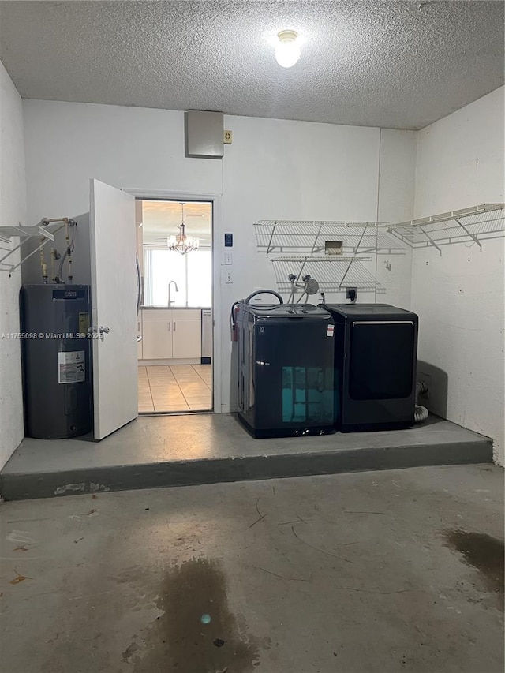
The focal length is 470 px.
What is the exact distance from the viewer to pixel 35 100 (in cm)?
373

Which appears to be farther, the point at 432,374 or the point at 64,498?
the point at 432,374

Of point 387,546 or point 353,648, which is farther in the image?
point 387,546

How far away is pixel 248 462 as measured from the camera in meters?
3.21

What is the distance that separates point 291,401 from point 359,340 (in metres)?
0.72

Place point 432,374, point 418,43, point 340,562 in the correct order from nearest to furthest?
1. point 340,562
2. point 418,43
3. point 432,374

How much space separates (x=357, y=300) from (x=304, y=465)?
188 centimetres

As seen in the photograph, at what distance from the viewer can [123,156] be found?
3941 mm

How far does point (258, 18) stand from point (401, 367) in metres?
2.60

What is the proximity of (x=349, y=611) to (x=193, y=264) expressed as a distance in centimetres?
755

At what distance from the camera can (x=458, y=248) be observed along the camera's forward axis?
3.94 metres

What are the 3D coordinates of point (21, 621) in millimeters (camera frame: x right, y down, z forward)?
(-924, 1140, 1866)

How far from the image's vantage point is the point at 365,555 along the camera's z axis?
92.4 inches

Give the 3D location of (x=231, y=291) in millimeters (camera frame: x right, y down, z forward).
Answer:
(-191, -410, 4254)

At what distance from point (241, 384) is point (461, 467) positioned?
1807 mm

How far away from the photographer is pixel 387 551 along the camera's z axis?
238 cm

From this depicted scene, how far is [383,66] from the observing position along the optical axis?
3111 mm

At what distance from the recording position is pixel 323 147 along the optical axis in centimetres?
430

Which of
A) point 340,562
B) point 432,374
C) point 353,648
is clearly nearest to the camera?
point 353,648

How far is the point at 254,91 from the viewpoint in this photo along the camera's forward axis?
11.7ft

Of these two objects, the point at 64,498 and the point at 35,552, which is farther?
the point at 64,498

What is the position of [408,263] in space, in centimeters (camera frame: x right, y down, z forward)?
(154, -72, 460)

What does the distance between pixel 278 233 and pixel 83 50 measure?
2082mm
